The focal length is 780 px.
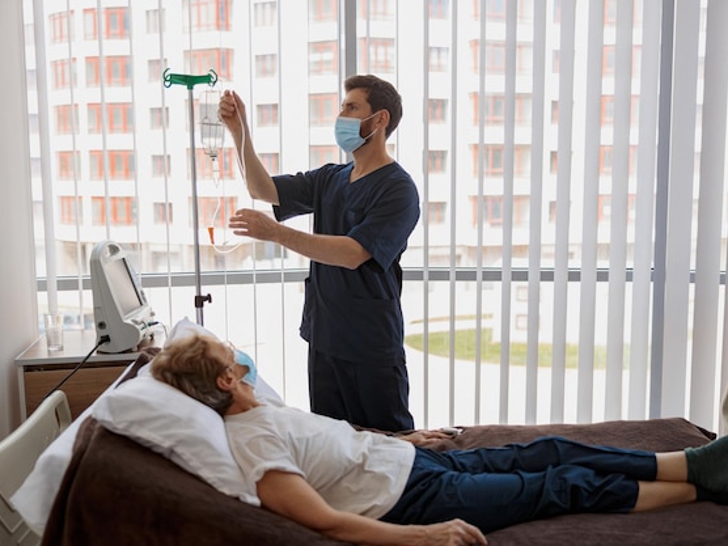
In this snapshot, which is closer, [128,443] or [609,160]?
[128,443]

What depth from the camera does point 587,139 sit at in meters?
2.94

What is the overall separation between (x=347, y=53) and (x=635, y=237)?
4.30 ft

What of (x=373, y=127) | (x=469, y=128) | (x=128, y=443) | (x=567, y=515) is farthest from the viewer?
(x=469, y=128)

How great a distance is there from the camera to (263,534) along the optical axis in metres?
1.48

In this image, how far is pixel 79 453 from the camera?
1472mm

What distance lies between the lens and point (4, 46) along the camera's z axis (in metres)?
2.47

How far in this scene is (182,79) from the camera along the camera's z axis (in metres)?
2.29

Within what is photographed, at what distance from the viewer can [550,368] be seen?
3.07 m

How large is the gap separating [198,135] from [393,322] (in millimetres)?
1113

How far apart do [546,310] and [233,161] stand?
134cm

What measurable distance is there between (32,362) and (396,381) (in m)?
1.10

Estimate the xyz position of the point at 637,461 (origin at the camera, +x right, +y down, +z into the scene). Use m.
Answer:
(0.67, 0.46, 1.92)

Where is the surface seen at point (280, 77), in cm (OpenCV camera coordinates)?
(-31, -72, 286)

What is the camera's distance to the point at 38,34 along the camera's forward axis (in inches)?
106

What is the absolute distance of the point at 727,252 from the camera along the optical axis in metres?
3.00

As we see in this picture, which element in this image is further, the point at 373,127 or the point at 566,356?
the point at 566,356

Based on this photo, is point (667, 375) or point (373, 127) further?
point (667, 375)

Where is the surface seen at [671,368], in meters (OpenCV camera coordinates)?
(1.21, 0.38, 3.08)

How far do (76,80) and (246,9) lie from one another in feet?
2.14

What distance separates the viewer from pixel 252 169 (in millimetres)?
2578

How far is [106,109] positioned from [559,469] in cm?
195

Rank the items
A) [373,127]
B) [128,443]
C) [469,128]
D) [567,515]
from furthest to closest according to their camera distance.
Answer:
[469,128], [373,127], [567,515], [128,443]
